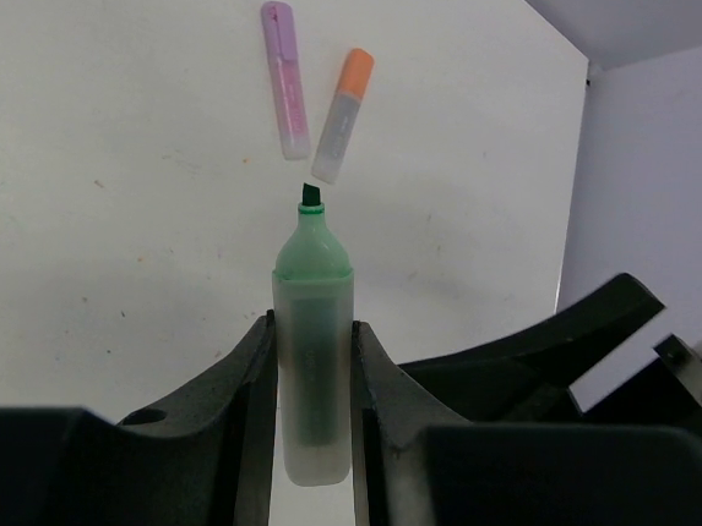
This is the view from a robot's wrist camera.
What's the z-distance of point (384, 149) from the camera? 46.0 centimetres
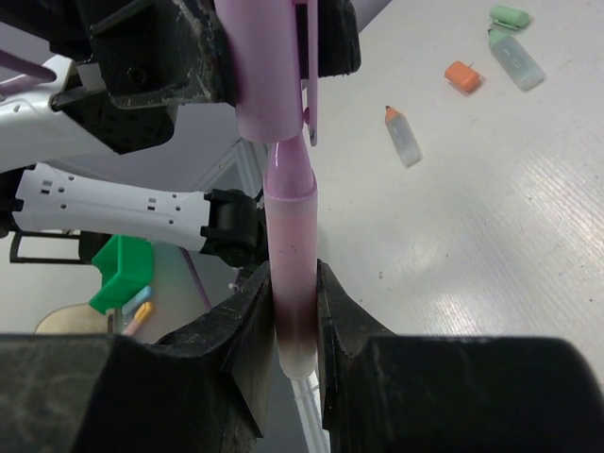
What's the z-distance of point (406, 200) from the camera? 46.1 centimetres
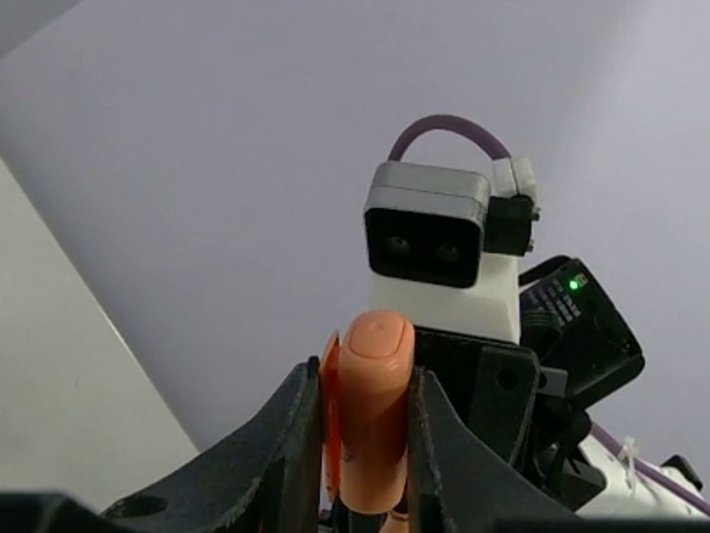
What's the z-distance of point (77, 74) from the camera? 83.5 centimetres
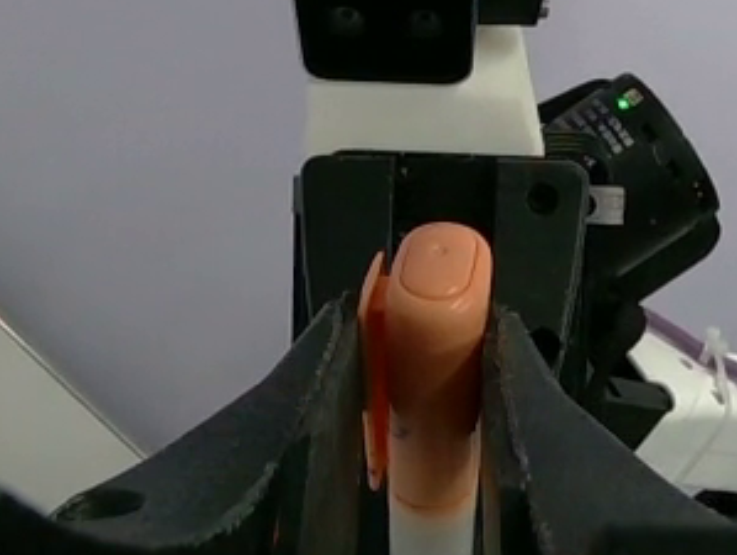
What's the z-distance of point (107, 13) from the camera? 75.2 centimetres
